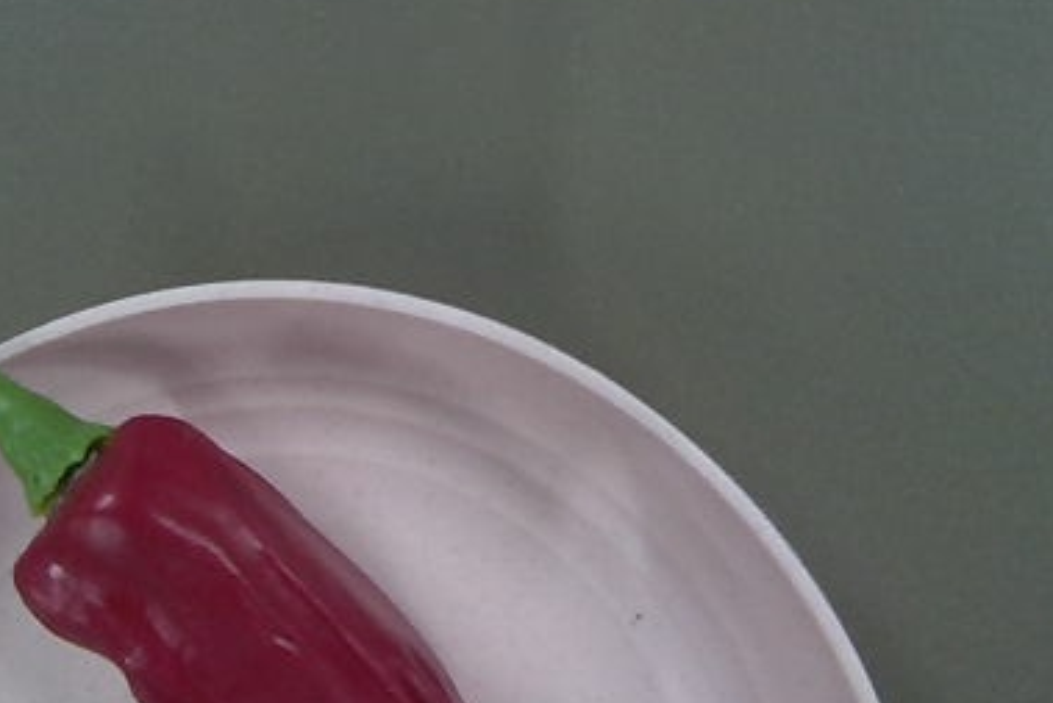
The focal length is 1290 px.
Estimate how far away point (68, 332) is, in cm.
20.8
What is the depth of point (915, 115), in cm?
23.3
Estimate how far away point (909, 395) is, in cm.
22.7
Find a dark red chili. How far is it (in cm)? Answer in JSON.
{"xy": [170, 562], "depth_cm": 18.4}
